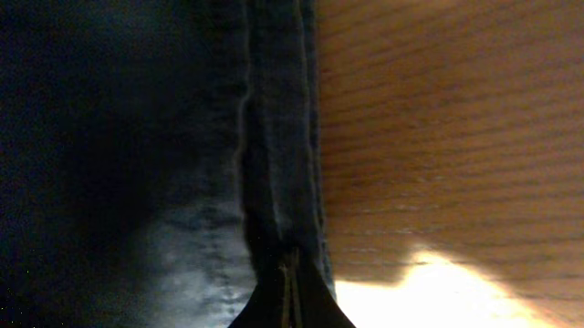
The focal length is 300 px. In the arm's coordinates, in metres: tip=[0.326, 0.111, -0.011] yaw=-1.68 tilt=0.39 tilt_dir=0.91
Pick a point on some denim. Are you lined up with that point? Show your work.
Denim: at (161, 168)
Where the gripper would land: (292, 264)
Offset right in the picture ≈ -0.051 m
Offset up in the picture ≈ 0.030 m
Picture right, in the arm's axes = (cos(yaw), sin(yaw)) = (cos(-1.68), sin(-1.68)) = (-0.109, -0.994)
Picture up, in the arm's axes = (-sin(yaw), cos(yaw)) = (0.994, -0.109)
Move = offset right × picture right + offset up × picture up = -0.051 × (-0.109, -0.994) + 0.030 × (0.994, -0.109) = (0.035, 0.047) m
Goal = tip + move = (0.326, 0.111) + (0.035, 0.047) = (0.361, 0.158) m
Distance to move = √(0.035² + 0.047²) = 0.059 m
Lined up (within 0.02 m)? 0.059 ≥ 0.02, so no
